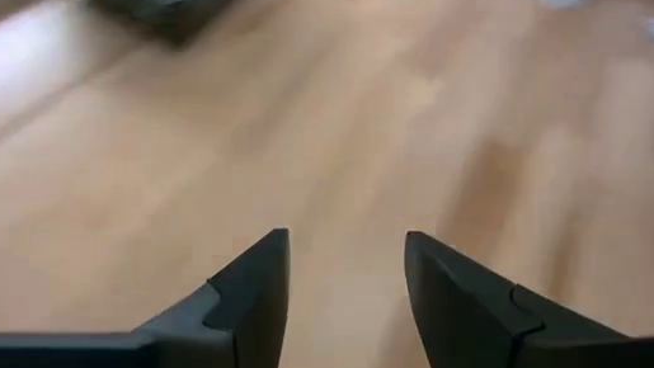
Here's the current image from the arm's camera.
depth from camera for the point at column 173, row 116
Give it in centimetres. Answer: 24.6 cm
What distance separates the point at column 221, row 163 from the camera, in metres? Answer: 0.238 m
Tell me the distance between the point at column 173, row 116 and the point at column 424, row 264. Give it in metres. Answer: 0.201 m
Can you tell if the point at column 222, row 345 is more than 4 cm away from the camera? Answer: yes
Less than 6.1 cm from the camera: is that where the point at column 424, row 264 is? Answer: no
